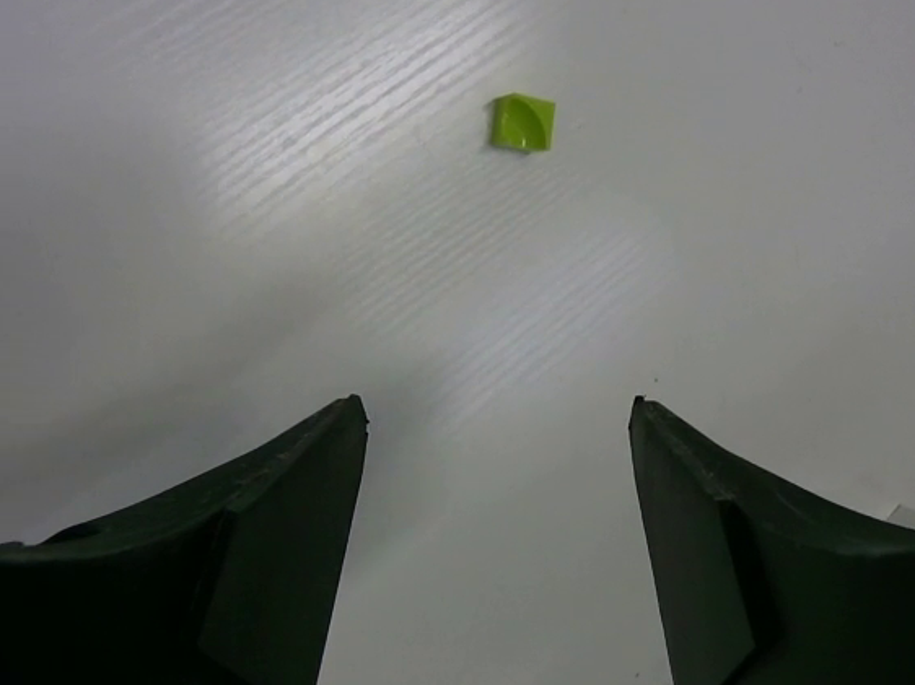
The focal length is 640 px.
| remaining fingertip advance to the yellow-green lego | 11 cm |
